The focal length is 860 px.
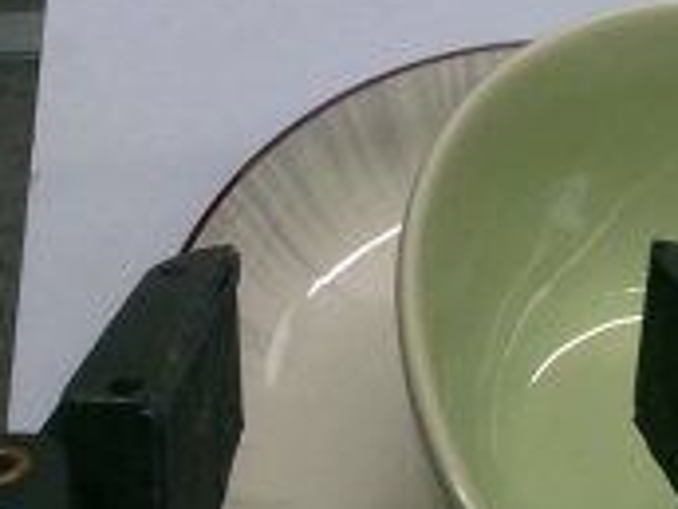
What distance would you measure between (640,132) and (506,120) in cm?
3.2

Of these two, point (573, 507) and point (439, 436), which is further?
point (573, 507)

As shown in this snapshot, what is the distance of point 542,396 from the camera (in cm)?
16.7

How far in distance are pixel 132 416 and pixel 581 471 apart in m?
0.11

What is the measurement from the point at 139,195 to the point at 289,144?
0.156 ft

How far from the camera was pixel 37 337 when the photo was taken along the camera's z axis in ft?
0.58

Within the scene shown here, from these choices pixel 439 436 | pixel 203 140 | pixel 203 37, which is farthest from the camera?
pixel 203 37

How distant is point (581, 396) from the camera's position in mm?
167

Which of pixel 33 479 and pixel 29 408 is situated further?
pixel 29 408

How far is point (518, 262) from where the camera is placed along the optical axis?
0.502ft

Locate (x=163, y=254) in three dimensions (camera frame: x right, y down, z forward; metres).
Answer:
(-0.039, 0.000, 0.189)

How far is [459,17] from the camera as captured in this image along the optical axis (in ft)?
0.80

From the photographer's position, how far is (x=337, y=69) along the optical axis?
0.746 ft

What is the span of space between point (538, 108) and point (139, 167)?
0.345 feet

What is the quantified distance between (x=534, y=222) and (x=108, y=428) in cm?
9.9

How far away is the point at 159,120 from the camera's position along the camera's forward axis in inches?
8.39

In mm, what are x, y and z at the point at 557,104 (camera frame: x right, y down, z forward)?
(35, -24, 136)

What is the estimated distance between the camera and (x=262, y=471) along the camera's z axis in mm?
151

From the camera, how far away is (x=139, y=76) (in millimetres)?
222

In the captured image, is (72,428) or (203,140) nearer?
(72,428)

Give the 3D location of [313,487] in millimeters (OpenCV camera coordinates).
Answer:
(-5, 42, 153)

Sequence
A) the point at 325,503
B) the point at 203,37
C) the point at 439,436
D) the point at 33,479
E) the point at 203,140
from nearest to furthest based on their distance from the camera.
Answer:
the point at 33,479 → the point at 439,436 → the point at 325,503 → the point at 203,140 → the point at 203,37

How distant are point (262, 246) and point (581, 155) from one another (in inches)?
2.42
